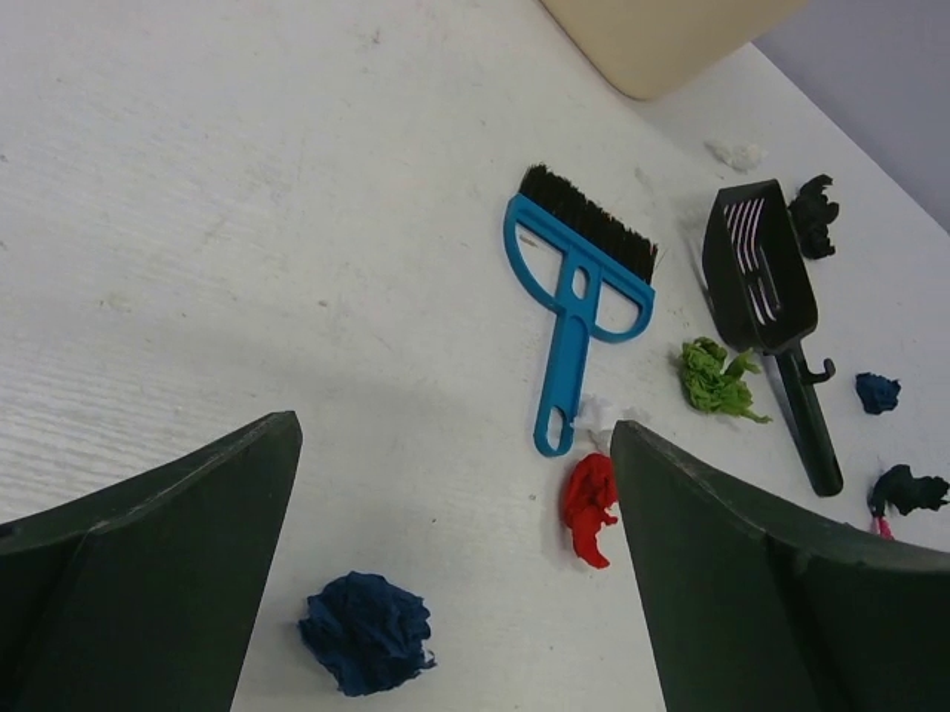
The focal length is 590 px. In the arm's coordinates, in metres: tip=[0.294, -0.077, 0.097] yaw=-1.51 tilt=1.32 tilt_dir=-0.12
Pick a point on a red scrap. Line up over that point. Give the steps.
Red scrap: at (591, 485)
Going straight down, the gripper lands at: (328, 477)
Offset right in the image ≈ 0.120 m
Offset up in the image ≈ 0.008 m
Image right, in the arm's axes = (cos(yaw), sin(yaw)) = (cos(-1.51), sin(-1.51)) = (0.061, -0.998)
Image up, in the arm's axes = (-sin(yaw), cos(yaw)) = (0.998, 0.061)
Move = offset right · image right + offset up · image up = 0.120 · (0.061, -0.998) + 0.008 · (0.998, 0.061) = (0.015, -0.119) m
Goal = tip + move = (0.294, -0.077) + (0.015, -0.119) = (0.309, -0.196) m
Length of the move = √(0.015² + (-0.119)²) = 0.120 m
Lined up to begin with (within 0.02 m)? 0.120 ≥ 0.02, so no
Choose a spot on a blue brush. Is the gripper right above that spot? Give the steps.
Blue brush: at (595, 244)
Going straight down, the gripper lands at: (328, 477)
Offset right in the image ≈ 0.137 m
Offset up in the image ≈ 0.145 m
Image right, in the arm's axes = (cos(yaw), sin(yaw)) = (cos(-1.51), sin(-1.51)) = (0.061, -0.998)
Image up, in the arm's axes = (-sin(yaw), cos(yaw)) = (0.998, 0.061)
Move = offset right · image right + offset up · image up = 0.137 · (0.061, -0.998) + 0.145 · (0.998, 0.061) = (0.153, -0.128) m
Goal = tip + move = (0.294, -0.077) + (0.153, -0.128) = (0.447, -0.205) m
Length of the move = √(0.153² + (-0.128)²) = 0.199 m
Lined up (within 0.02 m)? 0.199 ≥ 0.02, so no
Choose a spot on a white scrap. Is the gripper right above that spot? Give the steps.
White scrap: at (744, 156)
Going straight down, the gripper lands at: (328, 477)
Offset right in the image ≈ 0.322 m
Offset up in the image ≈ 0.300 m
Image right, in the arm's axes = (cos(yaw), sin(yaw)) = (cos(-1.51), sin(-1.51)) = (0.061, -0.998)
Image up, in the arm's axes = (-sin(yaw), cos(yaw)) = (0.998, 0.061)
Move = offset right · image right + offset up · image up = 0.322 · (0.061, -0.998) + 0.300 · (0.998, 0.061) = (0.319, -0.303) m
Goal = tip + move = (0.294, -0.077) + (0.319, -0.303) = (0.613, -0.380) m
Length of the move = √(0.319² + (-0.303)²) = 0.440 m
Lined up (within 0.02 m)? 0.440 ≥ 0.02, so no
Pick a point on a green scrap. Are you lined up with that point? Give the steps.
Green scrap: at (714, 389)
Going straight down, the gripper lands at: (328, 477)
Offset right in the image ≈ 0.231 m
Offset up in the image ≈ 0.077 m
Image right, in the arm's axes = (cos(yaw), sin(yaw)) = (cos(-1.51), sin(-1.51)) = (0.061, -0.998)
Image up, in the arm's axes = (-sin(yaw), cos(yaw)) = (0.998, 0.061)
Move = offset right · image right + offset up · image up = 0.231 · (0.061, -0.998) + 0.077 · (0.998, 0.061) = (0.091, -0.226) m
Goal = tip + move = (0.294, -0.077) + (0.091, -0.226) = (0.385, -0.303) m
Length of the move = √(0.091² + (-0.226)²) = 0.244 m
Lined up (within 0.02 m)? 0.244 ≥ 0.02, so no
